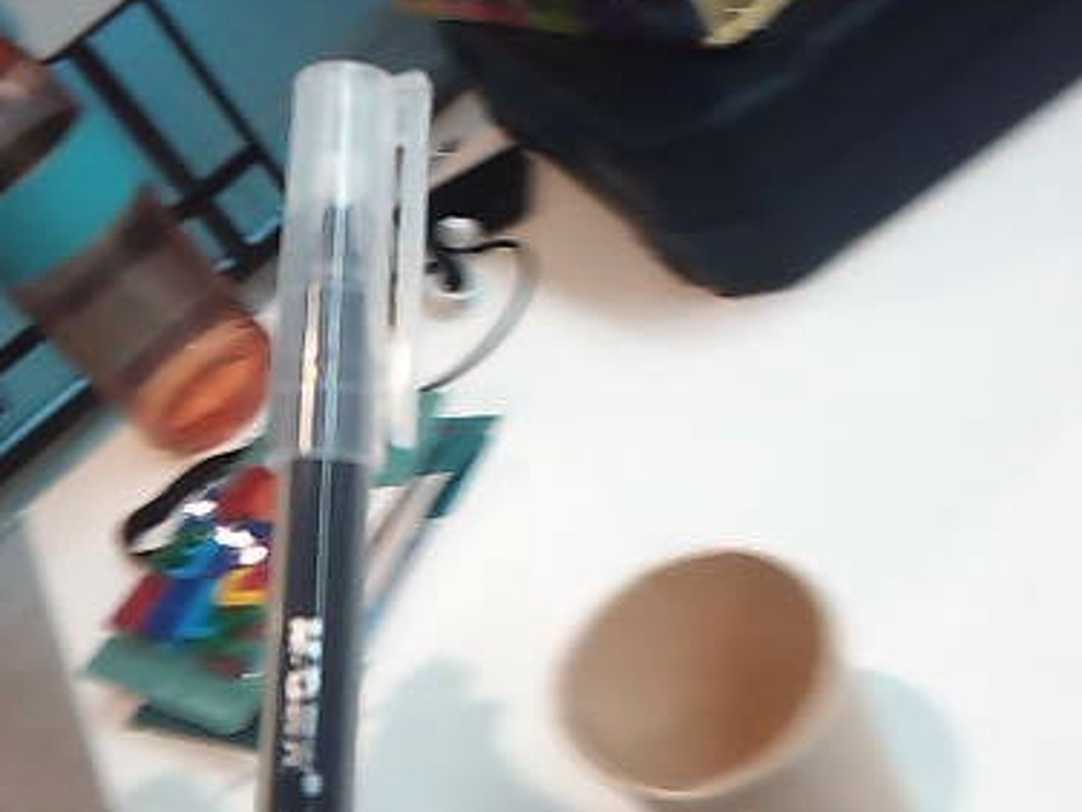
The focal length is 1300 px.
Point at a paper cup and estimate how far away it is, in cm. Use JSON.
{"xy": [709, 692], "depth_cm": 36.5}
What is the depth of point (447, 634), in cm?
52.9
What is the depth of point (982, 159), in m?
0.55
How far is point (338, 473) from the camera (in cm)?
10.4
